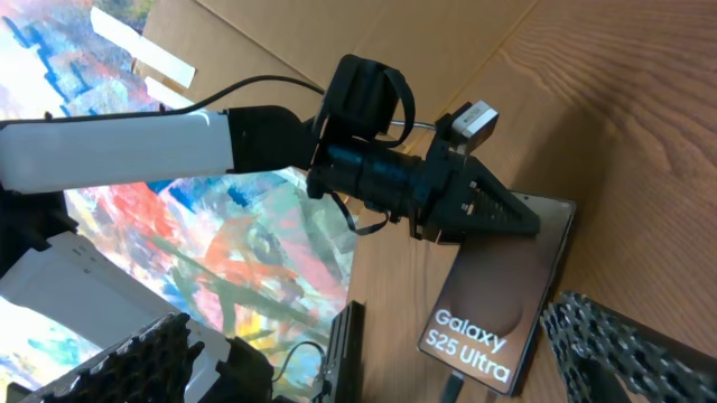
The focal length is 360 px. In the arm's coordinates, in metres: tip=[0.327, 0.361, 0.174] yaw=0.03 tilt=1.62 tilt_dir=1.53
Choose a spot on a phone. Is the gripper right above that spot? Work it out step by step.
Phone: pixel (482, 326)
Going straight down, the gripper lands: below the image
Gap right in the image ~ -0.038 m
Gap up in the image ~ 0.160 m
Image right, in the arm's axes = (cos(yaw), sin(yaw)) = (cos(0.03), sin(0.03)) = (1.000, 0.030)
Image up, in the arm's axes = (-sin(yaw), cos(yaw)) = (-0.030, 1.000)
Move = gap right * image right + gap up * image up = -0.038 * (1.000, 0.030) + 0.160 * (-0.030, 1.000) = (-0.043, 0.159) m
New position = tip + move = (0.327, 0.361) + (-0.043, 0.159) = (0.284, 0.520) m
Length of the move = sqrt((-0.043)**2 + 0.159**2) = 0.165 m
Lined up (within 0.02 m)? 0.165 >= 0.02, so no
